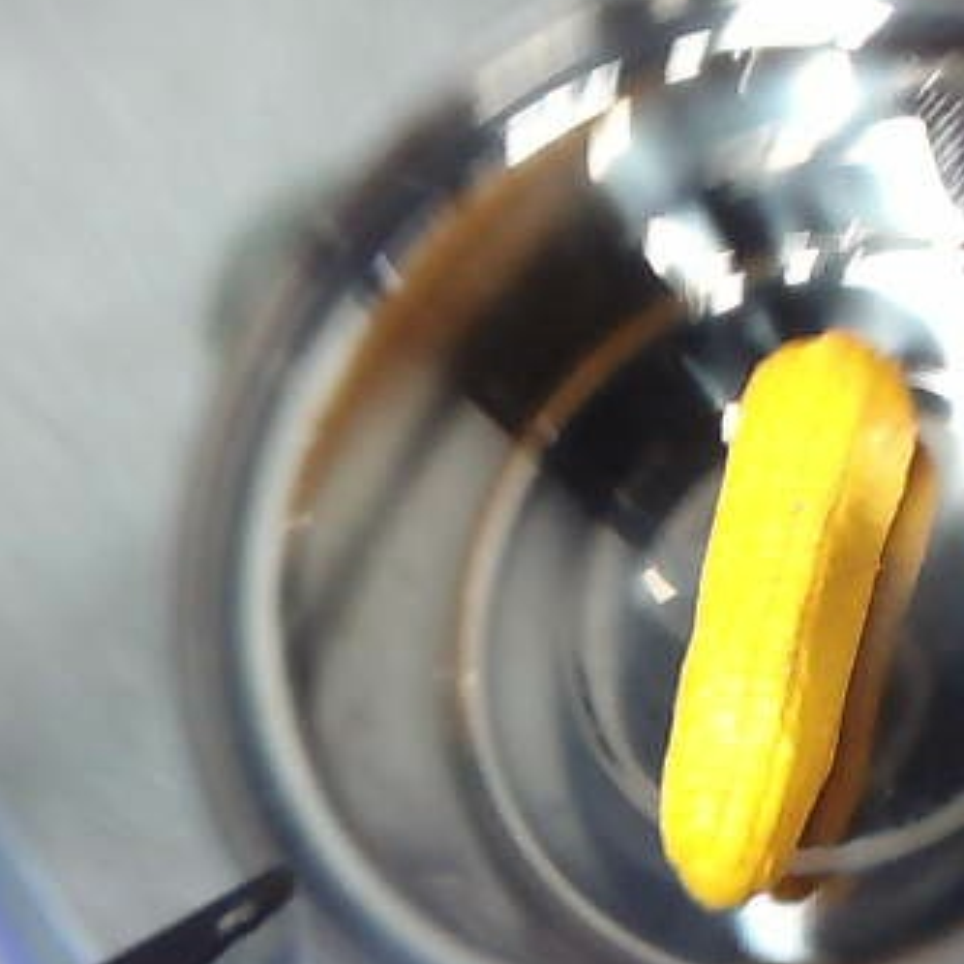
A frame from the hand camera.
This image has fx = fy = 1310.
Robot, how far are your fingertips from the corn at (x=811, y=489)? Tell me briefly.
The distance from the fingertips to the corn at (x=811, y=489) is 16.2 cm.

